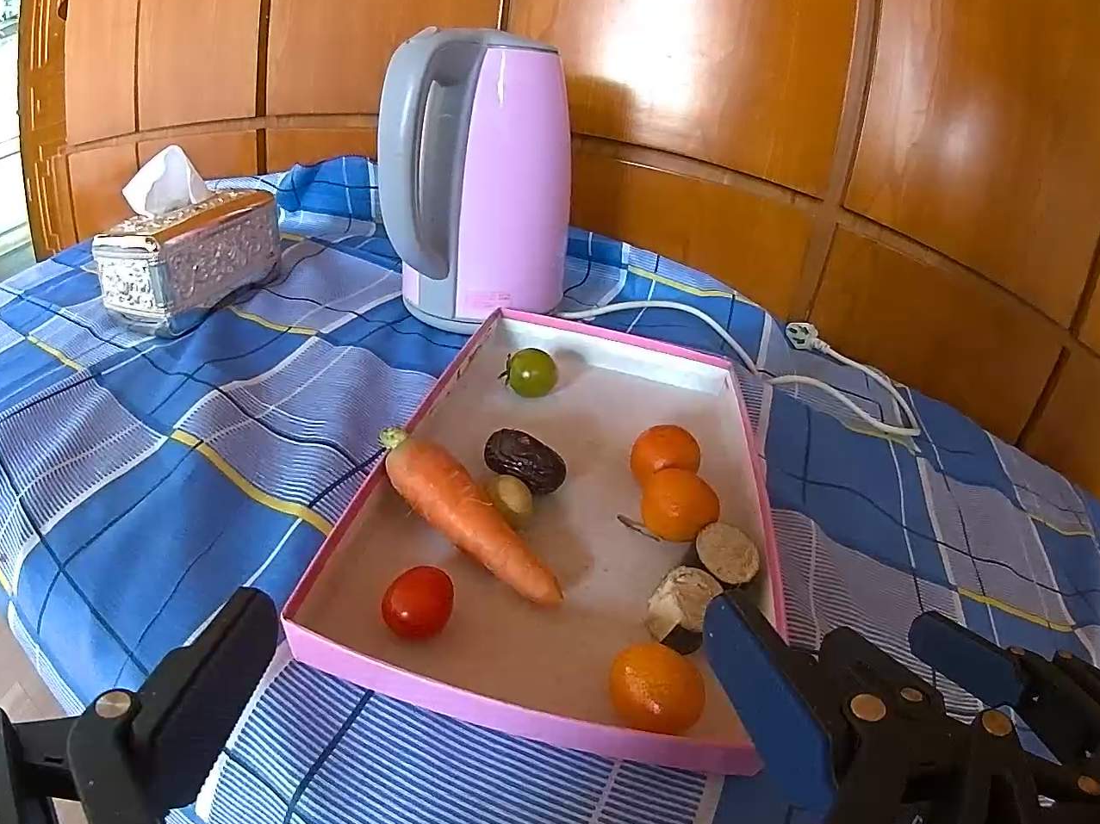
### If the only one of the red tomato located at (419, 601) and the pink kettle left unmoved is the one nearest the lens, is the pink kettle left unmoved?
no

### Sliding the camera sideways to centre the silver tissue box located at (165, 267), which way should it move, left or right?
left

